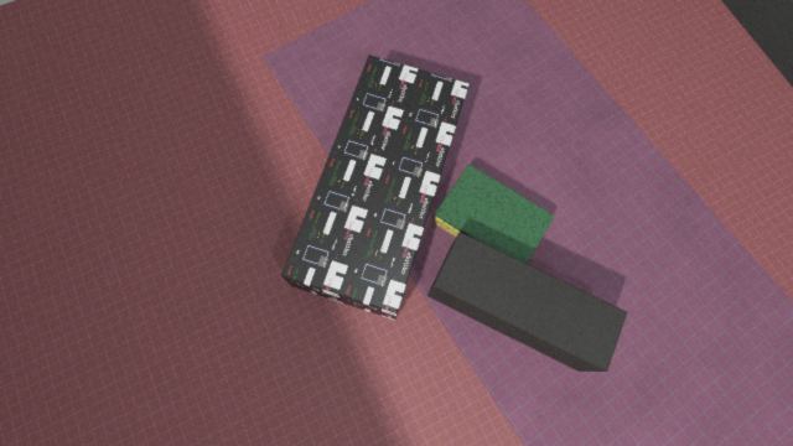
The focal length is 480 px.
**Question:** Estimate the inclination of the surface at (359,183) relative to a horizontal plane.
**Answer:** approximately 0°

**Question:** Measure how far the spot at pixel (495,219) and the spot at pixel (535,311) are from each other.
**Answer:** approximately 9.3 cm

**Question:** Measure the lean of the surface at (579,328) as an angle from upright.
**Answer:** approximately 90°

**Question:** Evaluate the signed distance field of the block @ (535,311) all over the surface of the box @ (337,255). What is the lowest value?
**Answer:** approximately 2.1 cm

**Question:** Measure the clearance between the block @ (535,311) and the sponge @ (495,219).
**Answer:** approximately 0.4 cm

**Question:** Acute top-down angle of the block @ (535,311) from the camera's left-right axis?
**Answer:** approximately 26°

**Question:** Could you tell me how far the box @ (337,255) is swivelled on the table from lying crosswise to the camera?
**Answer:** approximately 72°

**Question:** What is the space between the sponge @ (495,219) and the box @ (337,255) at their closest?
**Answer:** approximately 0.6 cm

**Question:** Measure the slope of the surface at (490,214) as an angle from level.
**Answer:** approximately 0°

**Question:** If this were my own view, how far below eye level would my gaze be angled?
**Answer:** approximately 73°

